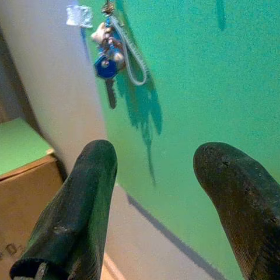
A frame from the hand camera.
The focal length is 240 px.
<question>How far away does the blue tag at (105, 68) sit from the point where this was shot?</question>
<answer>about 21.4 centimetres</answer>
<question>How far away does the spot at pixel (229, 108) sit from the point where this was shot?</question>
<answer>about 16.0 centimetres</answer>
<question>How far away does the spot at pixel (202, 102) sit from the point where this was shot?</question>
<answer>about 17.8 centimetres</answer>
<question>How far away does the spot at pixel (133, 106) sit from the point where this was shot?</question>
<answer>about 25.9 centimetres</answer>
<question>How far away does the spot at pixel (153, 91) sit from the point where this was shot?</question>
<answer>about 22.1 centimetres</answer>
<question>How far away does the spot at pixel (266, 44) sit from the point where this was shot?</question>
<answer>about 12.5 centimetres</answer>
